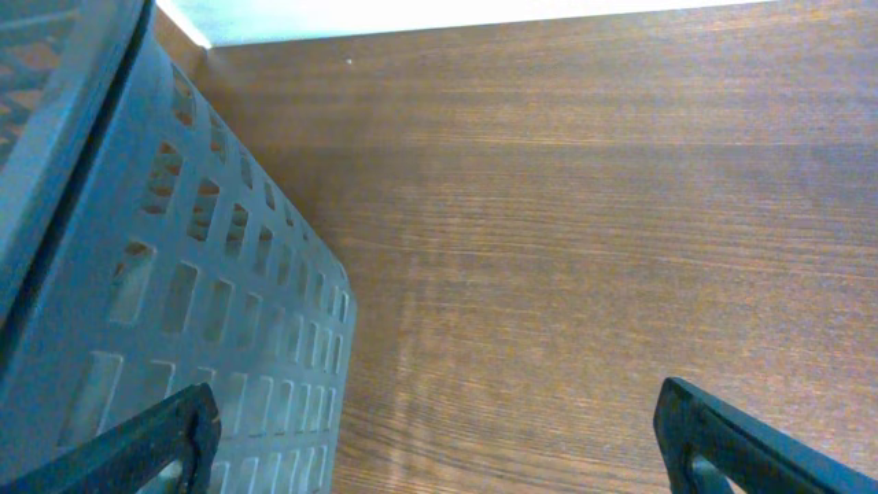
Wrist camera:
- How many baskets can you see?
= There is one basket.
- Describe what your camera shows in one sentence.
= A blue-grey plastic basket with holes in its side stands at the left of a brown wood-grain surface, with dark gripper fingers showing at the bottom edge.
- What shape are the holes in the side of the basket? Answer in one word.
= Rectangular
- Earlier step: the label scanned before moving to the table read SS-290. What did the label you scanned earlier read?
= It read SS-290.
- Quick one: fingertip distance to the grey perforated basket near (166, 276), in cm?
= 11.1
